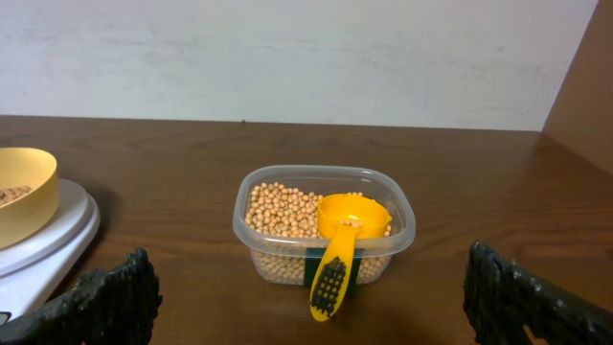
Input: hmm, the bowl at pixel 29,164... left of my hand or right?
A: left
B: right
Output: A
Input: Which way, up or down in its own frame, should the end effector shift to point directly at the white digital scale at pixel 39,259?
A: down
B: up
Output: A
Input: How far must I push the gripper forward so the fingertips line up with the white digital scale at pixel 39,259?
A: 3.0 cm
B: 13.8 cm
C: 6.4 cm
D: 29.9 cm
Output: B
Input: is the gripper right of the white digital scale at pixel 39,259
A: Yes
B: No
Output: A
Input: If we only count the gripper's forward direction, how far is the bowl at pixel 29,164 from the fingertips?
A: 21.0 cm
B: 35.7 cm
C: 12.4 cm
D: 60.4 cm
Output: A
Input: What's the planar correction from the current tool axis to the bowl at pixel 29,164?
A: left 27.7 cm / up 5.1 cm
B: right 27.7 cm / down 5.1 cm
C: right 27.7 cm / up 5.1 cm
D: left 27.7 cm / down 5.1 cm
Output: D
